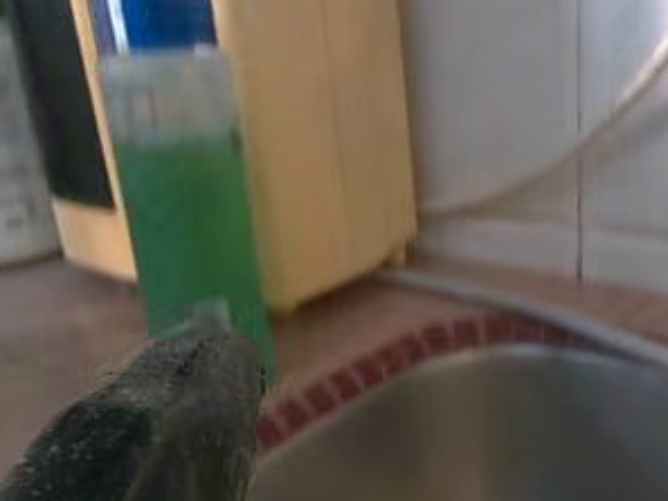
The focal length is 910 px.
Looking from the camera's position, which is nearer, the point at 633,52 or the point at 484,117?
the point at 633,52

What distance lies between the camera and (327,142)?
55.1 cm

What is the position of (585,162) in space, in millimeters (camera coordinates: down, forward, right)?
(-57, 568, 161)

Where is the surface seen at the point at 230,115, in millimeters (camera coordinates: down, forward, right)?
(-62, 442, -46)

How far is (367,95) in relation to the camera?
57.9cm

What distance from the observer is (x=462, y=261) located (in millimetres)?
637

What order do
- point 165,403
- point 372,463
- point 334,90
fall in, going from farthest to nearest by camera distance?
point 334,90 → point 372,463 → point 165,403

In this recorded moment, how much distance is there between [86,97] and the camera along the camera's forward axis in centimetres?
59.4

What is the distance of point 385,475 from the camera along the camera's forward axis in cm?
50.7

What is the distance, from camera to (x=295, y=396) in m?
0.474

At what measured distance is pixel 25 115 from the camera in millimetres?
730

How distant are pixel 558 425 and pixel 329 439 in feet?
0.467

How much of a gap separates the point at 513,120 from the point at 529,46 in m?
0.049

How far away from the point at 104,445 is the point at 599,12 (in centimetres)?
52.4

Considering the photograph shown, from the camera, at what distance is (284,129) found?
0.520 meters

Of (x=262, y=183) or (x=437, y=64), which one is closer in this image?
(x=262, y=183)

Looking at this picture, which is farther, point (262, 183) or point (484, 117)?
point (484, 117)

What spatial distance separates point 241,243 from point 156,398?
1.238ft

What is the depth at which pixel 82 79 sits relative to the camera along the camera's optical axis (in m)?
0.593

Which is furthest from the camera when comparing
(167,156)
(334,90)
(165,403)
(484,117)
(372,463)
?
(484,117)

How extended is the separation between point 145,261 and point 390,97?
0.219m

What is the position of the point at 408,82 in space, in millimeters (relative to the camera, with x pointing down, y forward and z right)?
(-117, 643, 53)

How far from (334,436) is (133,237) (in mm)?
142
